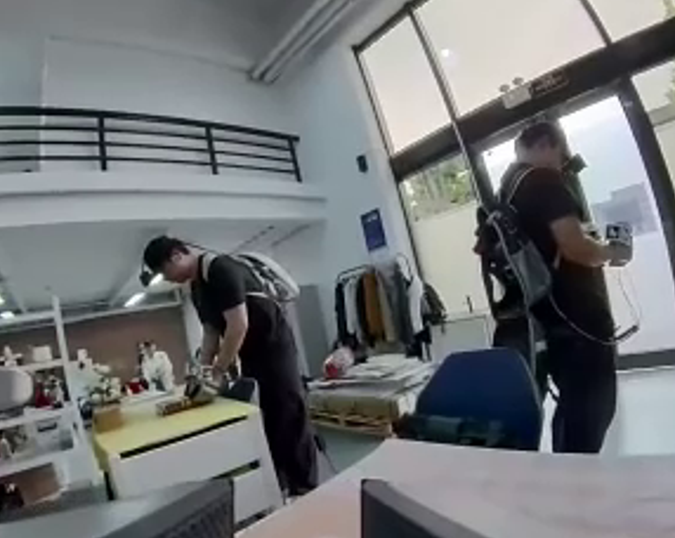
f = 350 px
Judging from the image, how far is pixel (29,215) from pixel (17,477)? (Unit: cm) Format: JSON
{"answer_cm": 237.6}

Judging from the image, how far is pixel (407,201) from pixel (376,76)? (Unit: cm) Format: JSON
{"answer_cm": 172.9}

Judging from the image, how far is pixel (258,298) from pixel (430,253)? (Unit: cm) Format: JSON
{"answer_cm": 273.5}

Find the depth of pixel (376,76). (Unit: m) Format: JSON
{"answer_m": 4.412}

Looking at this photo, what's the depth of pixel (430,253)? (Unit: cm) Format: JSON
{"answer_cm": 404.2}

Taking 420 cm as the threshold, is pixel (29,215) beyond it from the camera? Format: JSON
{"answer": false}

